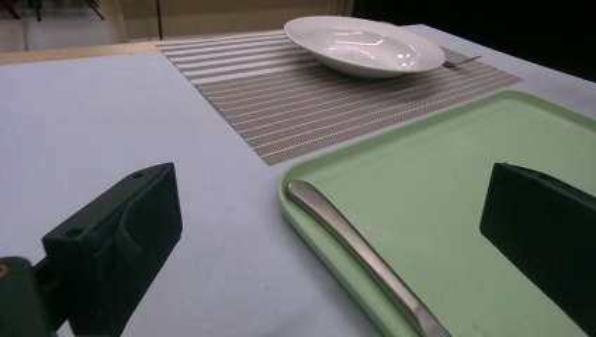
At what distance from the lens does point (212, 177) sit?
217 millimetres

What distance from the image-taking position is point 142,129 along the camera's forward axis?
0.252 metres

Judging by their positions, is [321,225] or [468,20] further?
[468,20]

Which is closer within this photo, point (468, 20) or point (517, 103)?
point (517, 103)

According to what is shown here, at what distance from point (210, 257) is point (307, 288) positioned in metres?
0.056

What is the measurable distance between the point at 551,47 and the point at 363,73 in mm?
943

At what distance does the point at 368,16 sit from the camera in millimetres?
1575

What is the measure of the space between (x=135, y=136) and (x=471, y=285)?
255mm

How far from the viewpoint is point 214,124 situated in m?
0.270

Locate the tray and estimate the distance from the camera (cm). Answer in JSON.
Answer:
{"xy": [492, 141], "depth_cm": 29.9}

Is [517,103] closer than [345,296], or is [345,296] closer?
[345,296]

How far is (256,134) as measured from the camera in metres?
0.266

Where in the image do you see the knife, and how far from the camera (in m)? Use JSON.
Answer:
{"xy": [366, 253], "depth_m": 0.170}

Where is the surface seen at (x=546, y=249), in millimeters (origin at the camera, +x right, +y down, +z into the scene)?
(63, 20, 76)

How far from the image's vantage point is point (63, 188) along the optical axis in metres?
0.195

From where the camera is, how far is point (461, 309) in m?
0.158

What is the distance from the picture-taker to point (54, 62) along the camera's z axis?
32.8 centimetres

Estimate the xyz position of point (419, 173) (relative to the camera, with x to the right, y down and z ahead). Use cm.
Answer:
(9.7, 0.4, 24.3)
